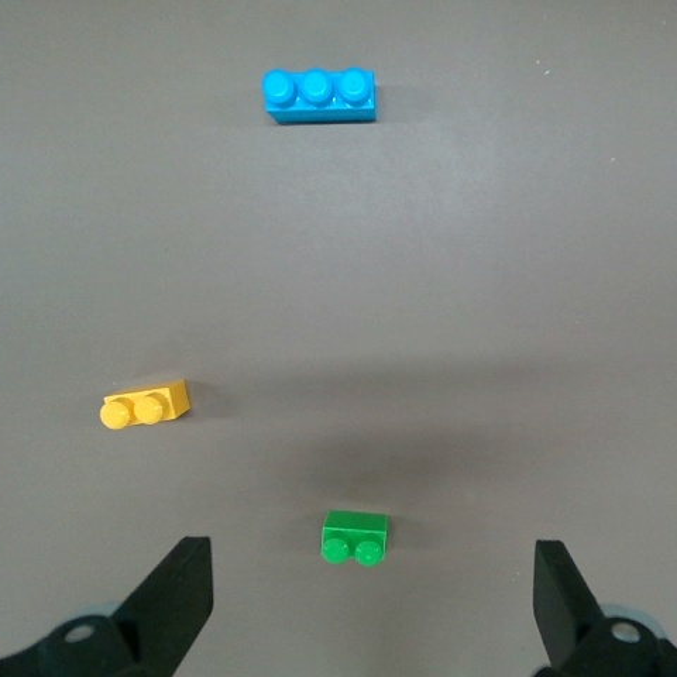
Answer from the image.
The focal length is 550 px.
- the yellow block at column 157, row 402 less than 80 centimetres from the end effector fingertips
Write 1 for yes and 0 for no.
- 1
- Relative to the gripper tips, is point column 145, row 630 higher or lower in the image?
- lower
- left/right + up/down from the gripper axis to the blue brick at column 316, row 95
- left by 6.9 centimetres, up by 24.5 centimetres
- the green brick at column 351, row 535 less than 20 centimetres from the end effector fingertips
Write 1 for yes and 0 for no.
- 0
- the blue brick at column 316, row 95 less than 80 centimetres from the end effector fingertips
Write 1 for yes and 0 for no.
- 1
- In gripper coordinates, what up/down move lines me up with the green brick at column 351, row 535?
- down by 15.6 centimetres
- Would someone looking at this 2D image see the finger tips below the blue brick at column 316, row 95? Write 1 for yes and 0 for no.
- 1
